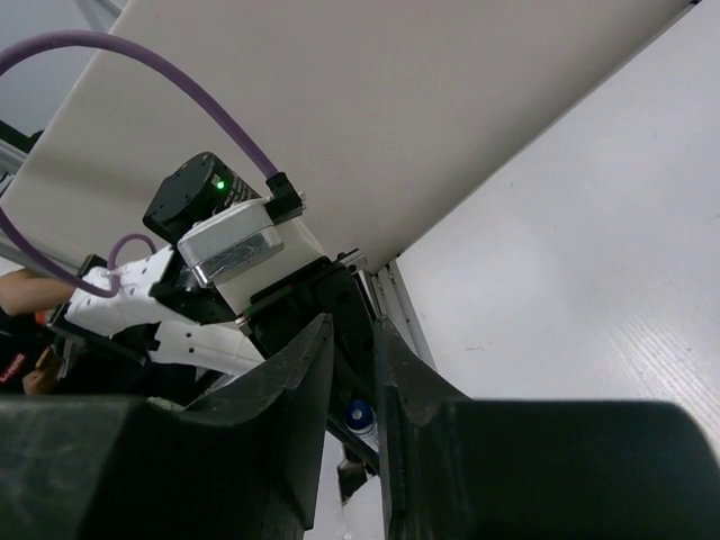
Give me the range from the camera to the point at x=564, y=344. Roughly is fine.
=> It's roughly 52 cm from the lens.
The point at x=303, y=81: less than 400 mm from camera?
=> No
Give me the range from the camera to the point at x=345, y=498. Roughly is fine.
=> 63 cm.
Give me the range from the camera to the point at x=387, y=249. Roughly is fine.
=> The camera is 86 cm from the point at x=387, y=249.
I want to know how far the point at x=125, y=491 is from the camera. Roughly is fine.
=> That's 3 cm.
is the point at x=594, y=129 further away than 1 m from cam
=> No
